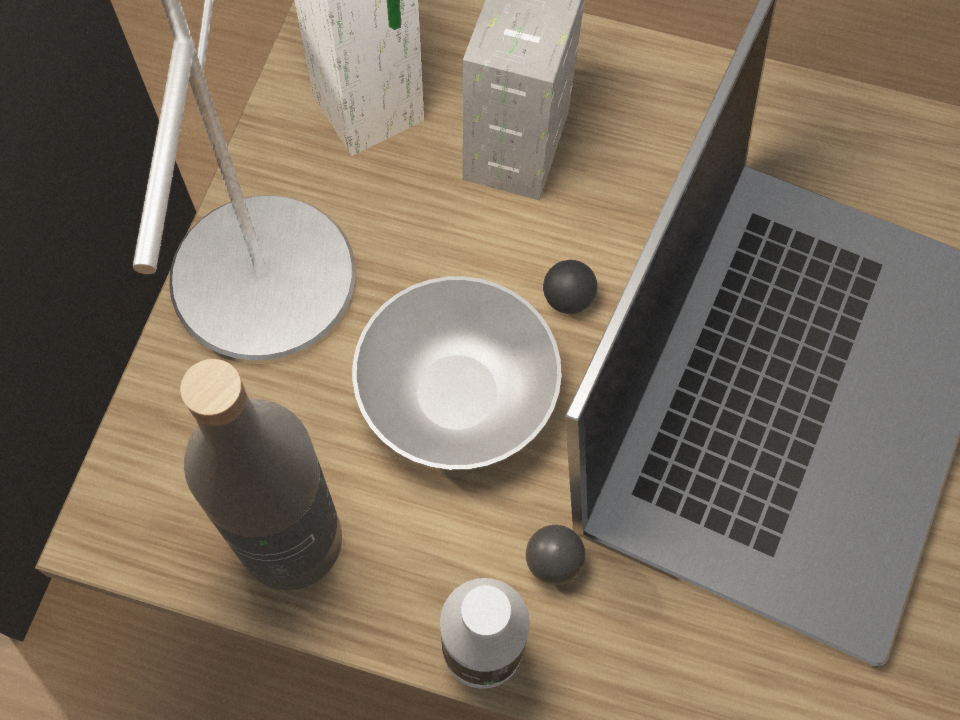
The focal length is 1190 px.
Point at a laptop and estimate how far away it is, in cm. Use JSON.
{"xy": [773, 393], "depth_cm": 90.9}
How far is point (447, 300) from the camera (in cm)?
91.9
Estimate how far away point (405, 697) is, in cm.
150.7
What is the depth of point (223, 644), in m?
1.53
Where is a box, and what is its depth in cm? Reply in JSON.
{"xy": [518, 91], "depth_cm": 86.0}
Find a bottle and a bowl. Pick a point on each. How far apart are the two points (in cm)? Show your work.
Bottle: pixel (259, 480), depth ≈ 66.7 cm
Bowl: pixel (456, 373), depth ≈ 92.2 cm
Difference across the image ≈ 12.0 cm
Depth difference = 92.2 - 66.7 = 25.5 cm
Straight-line distance = √(difference across the image² + depth difference²) = √(12.0² + 25.5²) = 28.2 cm
